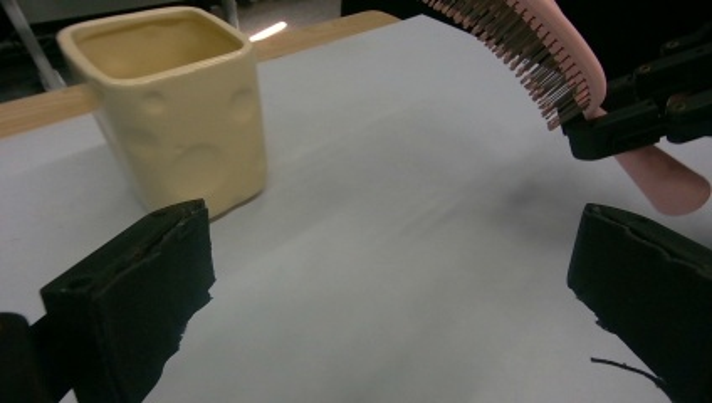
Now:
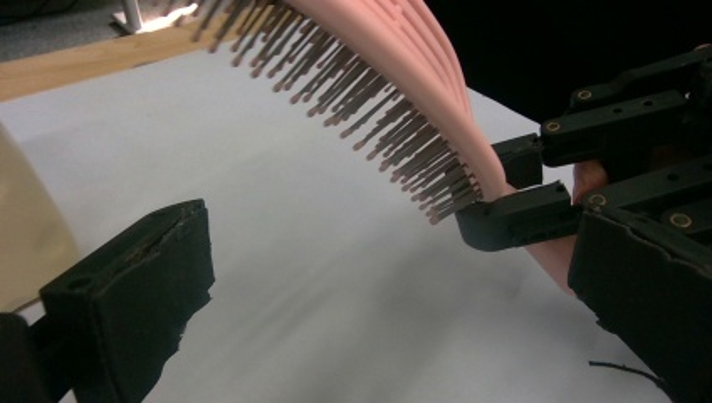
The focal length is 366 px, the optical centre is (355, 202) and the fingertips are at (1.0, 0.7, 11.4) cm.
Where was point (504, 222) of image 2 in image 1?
[606, 131]
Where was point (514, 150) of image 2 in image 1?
[614, 86]
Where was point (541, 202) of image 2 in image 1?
[635, 112]
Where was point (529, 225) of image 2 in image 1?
[624, 131]
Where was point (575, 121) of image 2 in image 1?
[663, 63]
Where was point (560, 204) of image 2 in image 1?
[650, 113]
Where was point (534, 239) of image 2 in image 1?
[630, 142]
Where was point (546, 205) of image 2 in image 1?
[639, 115]
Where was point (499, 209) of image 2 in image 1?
[602, 121]
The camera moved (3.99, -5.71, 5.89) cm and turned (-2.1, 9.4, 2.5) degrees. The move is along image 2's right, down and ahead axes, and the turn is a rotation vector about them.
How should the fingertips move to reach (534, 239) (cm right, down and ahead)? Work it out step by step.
In image 1: (630, 142)
Lens distortion: small
Without the rotation = (630, 142) rotated by (2.1, -9.4, -2.5) degrees = (544, 125)
Disparity in y = 125 - 239 = -114 px
Pixels from centre = 125 - 202 = -77 px
Depth = (focal length * move down - pixels from centre * move ahead) / disparity = (366 * (-5.71) - (-77) * 5.89) / (-114) = (-2089.86 - (-453.53)) / (-114) = -1636.33 / (-114) = 14.4 cm
Right of the camera = (x - centre x) * depth / focal length = (534 - 355) * 14.4 / 366 = 7.0 cm
Down from the camera = (y - centre y) * depth / focal length = (239 - 202) * 14.4 / 366 = 1.5 cm
Offset = (right, down, depth) - fingertips = (7.0, 1.5, 14.4) - (1.0, 0.7, 11.4) = (6.0, 0.8, 3.0) cm
Would the fingertips close on that exact spot? no
